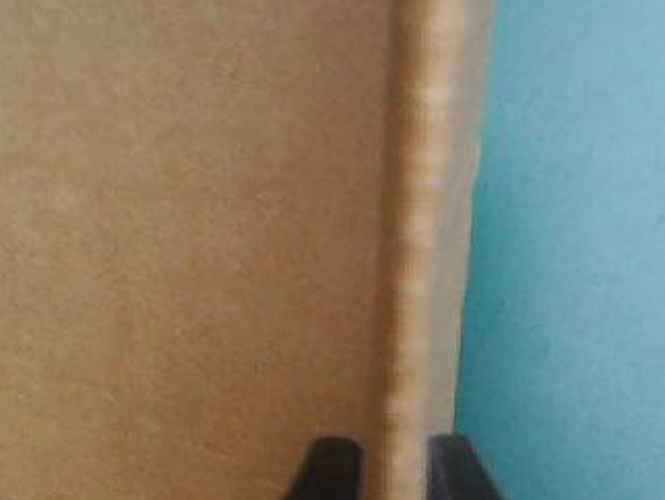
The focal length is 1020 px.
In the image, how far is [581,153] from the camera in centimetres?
32.0

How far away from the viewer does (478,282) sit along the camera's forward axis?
318 millimetres

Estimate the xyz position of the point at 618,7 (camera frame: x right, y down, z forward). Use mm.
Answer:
(93, -79, 328)

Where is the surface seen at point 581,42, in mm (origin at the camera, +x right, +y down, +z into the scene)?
(81, -67, 328)

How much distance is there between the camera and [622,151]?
0.32 m

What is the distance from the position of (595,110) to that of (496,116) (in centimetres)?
3.1

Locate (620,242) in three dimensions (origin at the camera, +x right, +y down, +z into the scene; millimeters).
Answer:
(89, -2, 312)

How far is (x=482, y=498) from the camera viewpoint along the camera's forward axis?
10.2 cm

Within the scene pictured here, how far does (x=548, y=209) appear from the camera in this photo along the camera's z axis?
0.32 meters

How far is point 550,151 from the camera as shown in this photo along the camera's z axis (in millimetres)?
323

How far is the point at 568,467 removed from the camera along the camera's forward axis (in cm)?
30.2

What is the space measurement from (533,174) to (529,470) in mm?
92

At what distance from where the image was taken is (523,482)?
30.3 cm

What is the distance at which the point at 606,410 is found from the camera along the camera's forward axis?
303 mm
